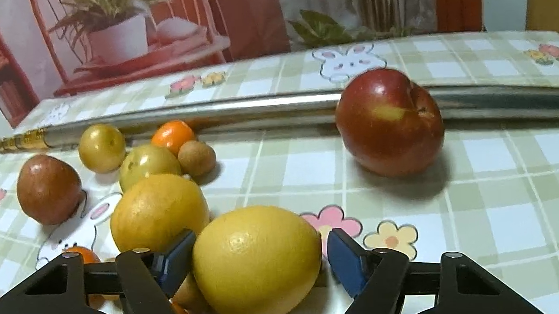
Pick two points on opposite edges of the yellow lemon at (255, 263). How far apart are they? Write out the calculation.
Real size ~ 5.2 cm
Opposite edges: (192, 265), (321, 262)
Size in the image = sqrt((321 - 192)**2 + (265 - 262)**2) = 129 px
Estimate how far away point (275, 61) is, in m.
0.373
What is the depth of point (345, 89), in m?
0.189
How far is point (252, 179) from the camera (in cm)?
23.3
